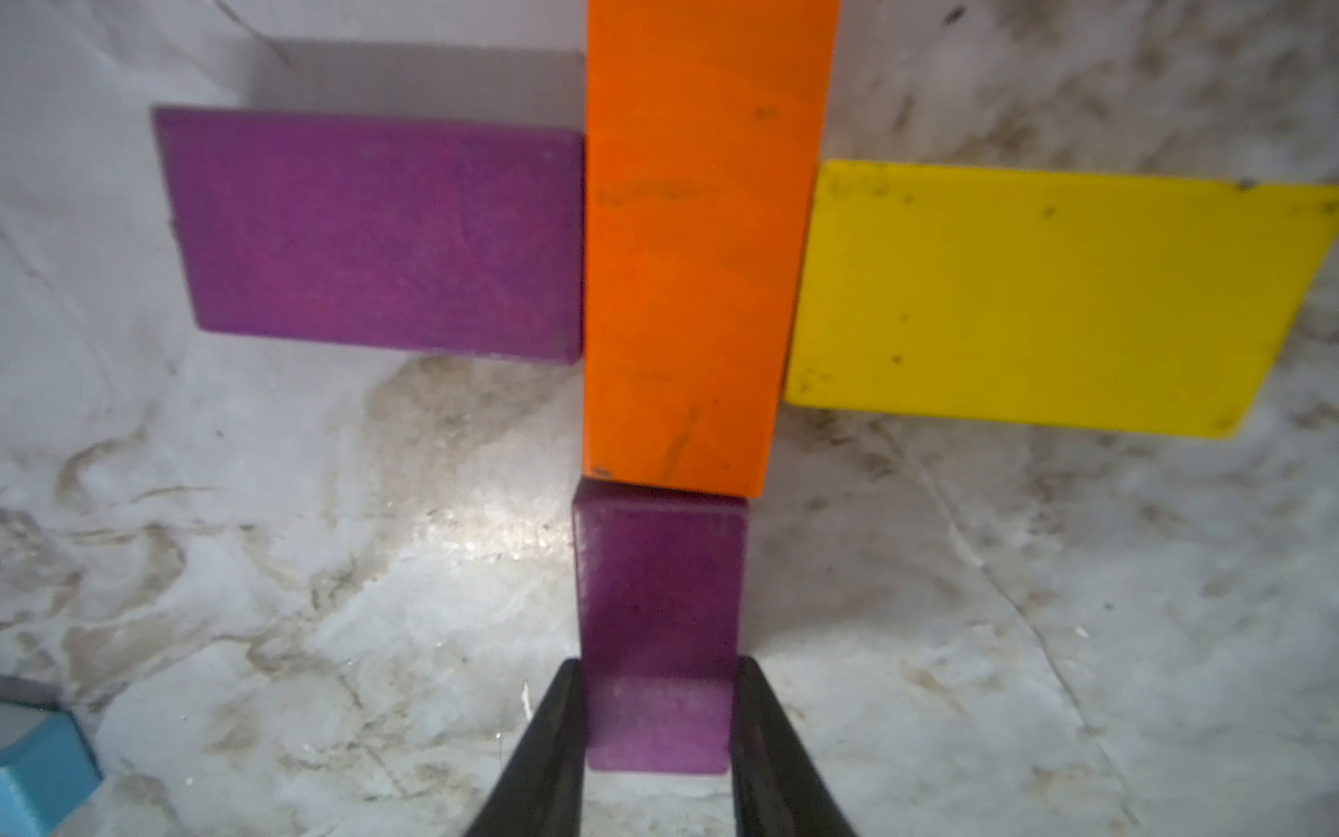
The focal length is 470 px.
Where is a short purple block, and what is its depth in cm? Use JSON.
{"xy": [397, 234], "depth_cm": 6.4}
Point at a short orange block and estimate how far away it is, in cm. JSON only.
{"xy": [704, 74], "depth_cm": 5.5}
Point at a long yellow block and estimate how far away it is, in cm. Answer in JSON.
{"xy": [1085, 300], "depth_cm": 5.9}
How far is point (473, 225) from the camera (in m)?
0.06
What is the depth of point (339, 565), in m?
0.10
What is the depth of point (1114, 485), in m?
0.08
